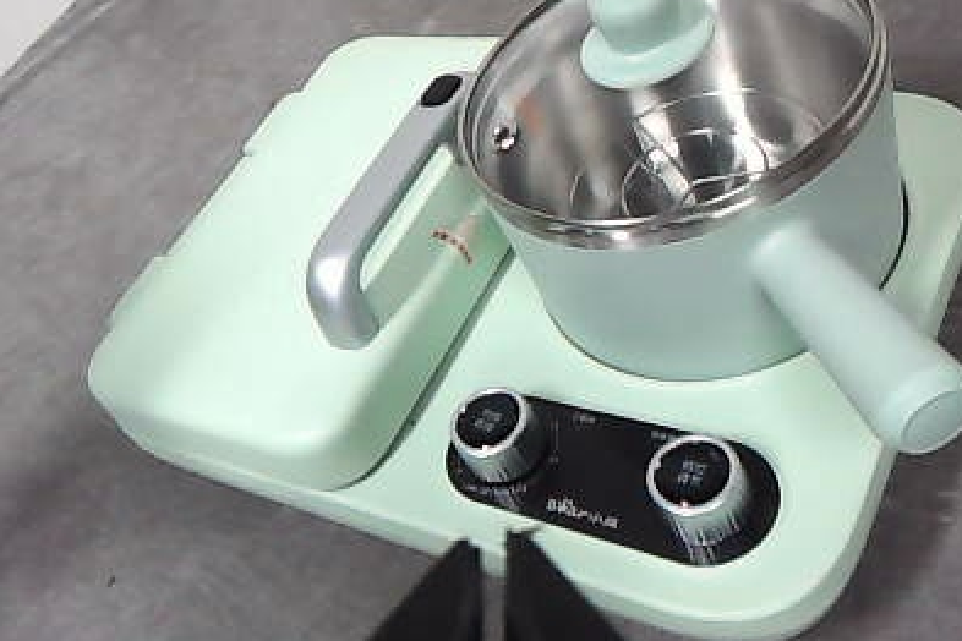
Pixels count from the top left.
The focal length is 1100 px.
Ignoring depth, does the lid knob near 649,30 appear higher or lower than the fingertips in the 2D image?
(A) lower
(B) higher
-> (B) higher
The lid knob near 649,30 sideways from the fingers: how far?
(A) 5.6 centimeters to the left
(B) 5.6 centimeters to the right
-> (B) 5.6 centimeters to the right
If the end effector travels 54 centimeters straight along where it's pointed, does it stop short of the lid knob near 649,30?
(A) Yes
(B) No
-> (B) No
